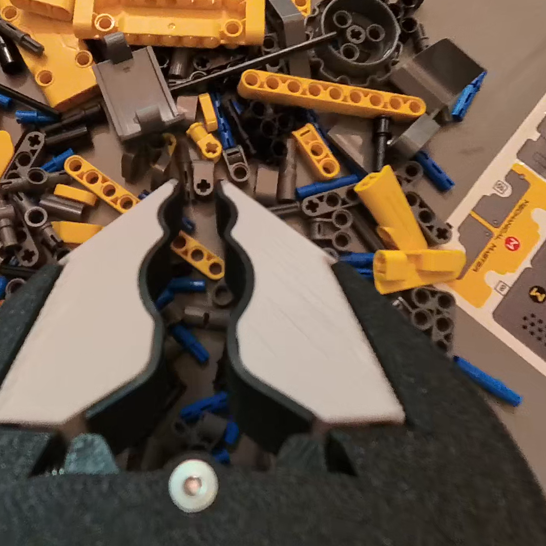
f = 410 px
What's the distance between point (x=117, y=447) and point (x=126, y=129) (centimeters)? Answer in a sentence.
They're about 11.2 centimeters apart.
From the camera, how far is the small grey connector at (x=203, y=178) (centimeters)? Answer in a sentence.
It's roughly 14.7 centimeters from the lens.
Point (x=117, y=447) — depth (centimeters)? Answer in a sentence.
The camera is 7.2 centimeters from point (x=117, y=447).
